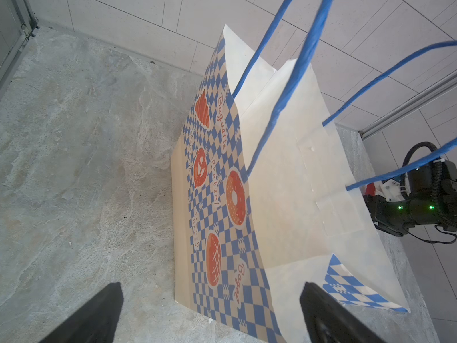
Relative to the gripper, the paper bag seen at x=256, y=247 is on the right.
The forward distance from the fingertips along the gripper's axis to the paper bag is 41 mm.
